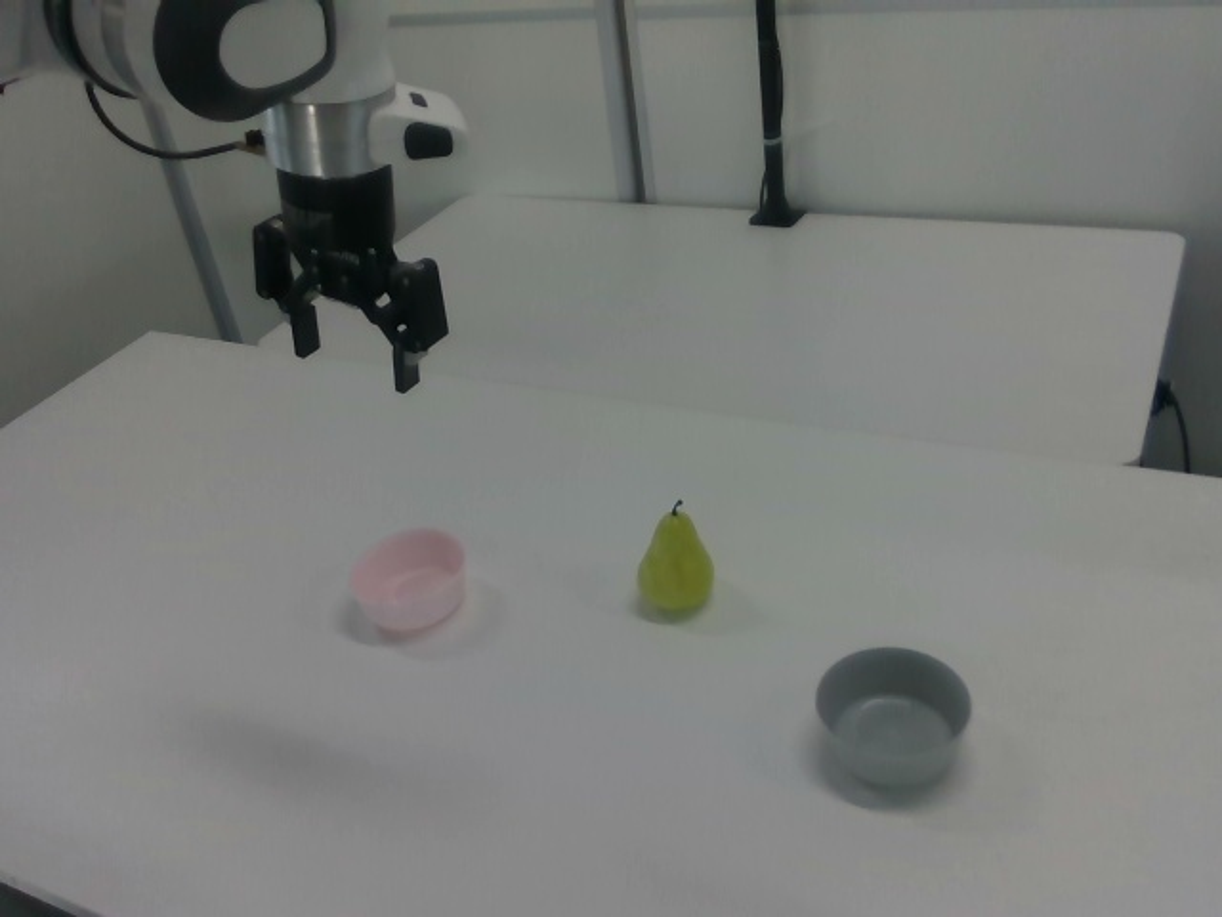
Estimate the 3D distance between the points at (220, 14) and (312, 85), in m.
0.095
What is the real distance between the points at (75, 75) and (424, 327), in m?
0.259
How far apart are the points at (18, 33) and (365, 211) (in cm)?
21.9
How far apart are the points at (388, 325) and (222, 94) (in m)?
0.219
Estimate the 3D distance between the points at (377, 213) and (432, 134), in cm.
6.5
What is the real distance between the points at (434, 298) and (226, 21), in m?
0.242
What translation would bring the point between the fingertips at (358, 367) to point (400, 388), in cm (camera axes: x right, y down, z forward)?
3.6, 1.7, -2.7
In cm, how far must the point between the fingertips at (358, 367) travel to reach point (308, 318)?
5.2
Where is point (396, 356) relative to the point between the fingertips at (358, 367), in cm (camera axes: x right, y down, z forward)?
3.7, -0.5, -4.3
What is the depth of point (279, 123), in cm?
71.9
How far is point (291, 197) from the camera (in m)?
0.759
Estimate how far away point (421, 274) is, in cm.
78.7
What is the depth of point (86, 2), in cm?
62.5
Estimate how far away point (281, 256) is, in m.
0.840
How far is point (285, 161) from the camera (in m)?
0.734
